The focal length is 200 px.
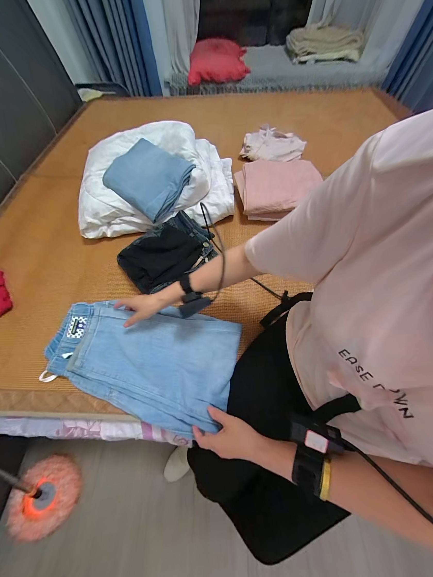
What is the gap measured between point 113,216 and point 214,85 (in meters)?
1.479

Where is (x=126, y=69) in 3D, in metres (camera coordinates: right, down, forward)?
(-0.659, -1.600, 1.434)

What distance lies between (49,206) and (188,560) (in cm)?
146.6

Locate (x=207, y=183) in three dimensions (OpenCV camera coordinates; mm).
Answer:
(-31, -340, 636)

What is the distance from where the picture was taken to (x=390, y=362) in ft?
0.702

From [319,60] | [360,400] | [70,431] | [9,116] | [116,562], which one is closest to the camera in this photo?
[360,400]

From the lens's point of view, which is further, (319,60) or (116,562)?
(319,60)

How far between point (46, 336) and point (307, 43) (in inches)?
91.90

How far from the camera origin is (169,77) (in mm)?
1482

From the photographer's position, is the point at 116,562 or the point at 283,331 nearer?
the point at 283,331

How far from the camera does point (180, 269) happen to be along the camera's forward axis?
563 mm

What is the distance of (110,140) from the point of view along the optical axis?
0.719 meters

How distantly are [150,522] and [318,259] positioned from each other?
1178mm

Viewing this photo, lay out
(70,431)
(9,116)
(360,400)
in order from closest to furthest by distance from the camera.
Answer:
(360,400)
(70,431)
(9,116)

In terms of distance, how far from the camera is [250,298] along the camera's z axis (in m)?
0.580

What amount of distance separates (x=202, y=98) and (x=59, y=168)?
0.893 m

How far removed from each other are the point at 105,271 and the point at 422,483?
773 mm

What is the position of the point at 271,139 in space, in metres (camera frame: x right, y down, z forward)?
(0.245, -0.664, 0.876)

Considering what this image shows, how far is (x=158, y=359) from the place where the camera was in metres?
0.481

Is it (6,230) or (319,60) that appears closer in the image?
(6,230)

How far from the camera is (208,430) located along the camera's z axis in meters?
0.386

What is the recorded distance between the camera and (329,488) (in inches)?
10.43

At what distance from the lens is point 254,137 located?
0.870 metres
